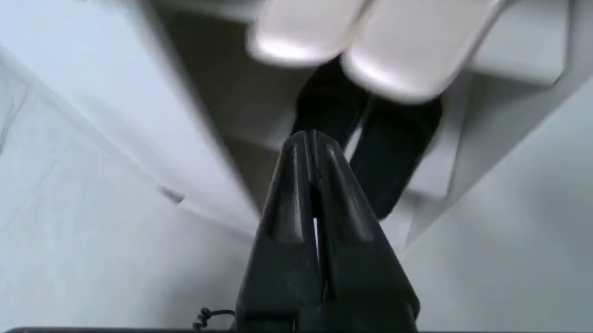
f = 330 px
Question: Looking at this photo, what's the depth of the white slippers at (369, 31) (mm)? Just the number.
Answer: 286

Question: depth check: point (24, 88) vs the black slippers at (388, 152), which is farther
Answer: point (24, 88)

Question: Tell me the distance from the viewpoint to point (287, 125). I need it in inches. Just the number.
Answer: 21.9

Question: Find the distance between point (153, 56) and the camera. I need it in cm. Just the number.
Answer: 26.3

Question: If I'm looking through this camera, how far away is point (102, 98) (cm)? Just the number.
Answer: 36.0

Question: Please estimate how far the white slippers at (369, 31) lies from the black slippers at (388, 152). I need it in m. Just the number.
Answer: 0.229

